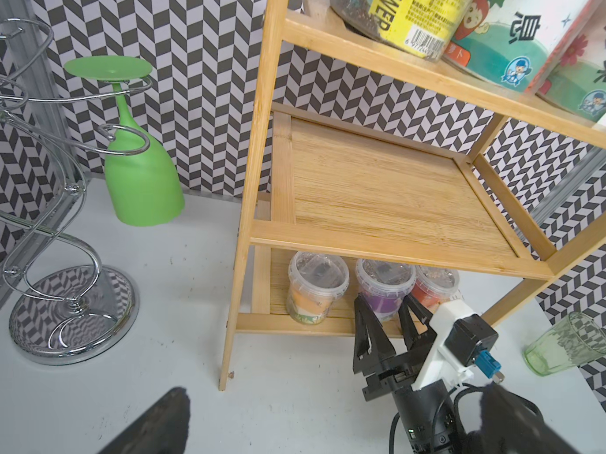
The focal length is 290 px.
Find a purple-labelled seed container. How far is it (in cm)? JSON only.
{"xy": [387, 279], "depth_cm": 36.5}
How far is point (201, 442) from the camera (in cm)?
39.3
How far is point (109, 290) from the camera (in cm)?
47.0
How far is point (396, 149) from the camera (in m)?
0.423
